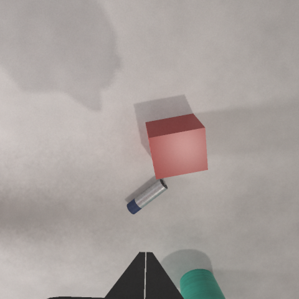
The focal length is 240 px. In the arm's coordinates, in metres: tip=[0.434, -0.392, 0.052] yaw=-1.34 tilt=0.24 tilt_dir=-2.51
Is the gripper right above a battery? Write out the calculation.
Battery: at (147, 196)
Spot straight below the gripper: (137, 159)
Offset right in the picture ≈ 0.011 m
Offset up in the picture ≈ -0.040 m
Picture right, in the arm's axes = (cos(yaw), sin(yaw)) = (cos(-1.34), sin(-1.34)) = (0.229, -0.973)
Picture up, in the arm's axes = (-sin(yaw), cos(yaw)) = (0.973, 0.229)
Move = offset right × picture right + offset up × picture up = 0.011 × (0.229, -0.973) + (-0.040) × (0.973, 0.229) = (-0.036, -0.020) m
Goal = tip + move = (0.434, -0.392) + (-0.036, -0.020) = (0.398, -0.412) m
Length of the move = √((-0.036)² + (-0.020)²) = 0.041 m
Lined up (within 0.02 m)? 0.041 ≥ 0.02, so no
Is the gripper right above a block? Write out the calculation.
Block: at (177, 145)
Spot straight below the gripper: (137, 159)
Offset right in the picture ≈ 0.034 m
Offset up in the picture ≈ 0.034 m
Picture right, in the arm's axes = (cos(yaw), sin(yaw)) = (cos(-1.34), sin(-1.34)) = (0.229, -0.973)
Picture up, in the arm's axes = (-sin(yaw), cos(yaw)) = (0.973, 0.229)
Move = offset right × picture right + offset up × picture up = 0.034 × (0.229, -0.973) + 0.034 × (0.973, 0.229) = (0.041, -0.025) m
Goal = tip + move = (0.434, -0.392) + (0.041, -0.025) = (0.475, -0.417) m
Length of the move = √(0.041² + (-0.025)²) = 0.048 m
Lined up (within 0.02 m)? 0.048 ≥ 0.02, so no
